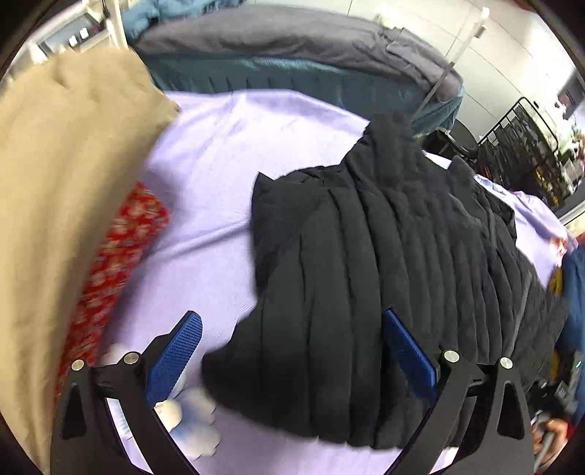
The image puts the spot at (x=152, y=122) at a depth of 12.0 centimeters.
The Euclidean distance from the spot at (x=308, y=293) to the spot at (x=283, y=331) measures 2.6 centimeters.
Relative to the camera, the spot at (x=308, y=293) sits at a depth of 12.7 centimeters.
